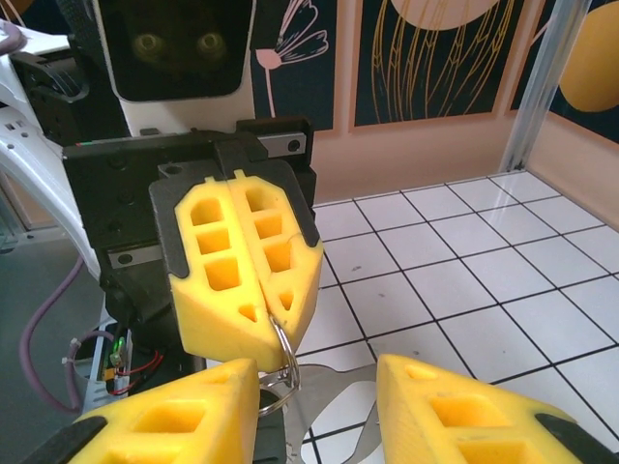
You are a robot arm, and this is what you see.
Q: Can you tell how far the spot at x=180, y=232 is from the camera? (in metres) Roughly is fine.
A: 0.12
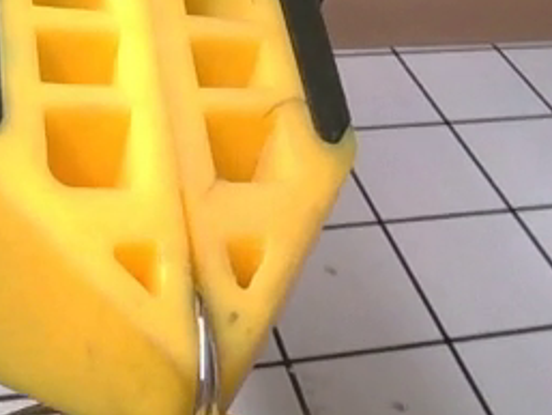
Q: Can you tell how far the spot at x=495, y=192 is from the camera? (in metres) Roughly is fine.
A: 0.63
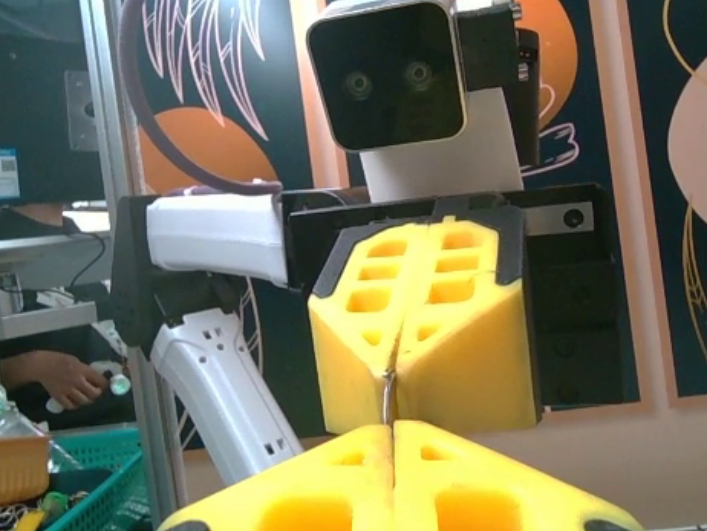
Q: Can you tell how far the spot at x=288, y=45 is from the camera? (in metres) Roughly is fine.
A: 0.72
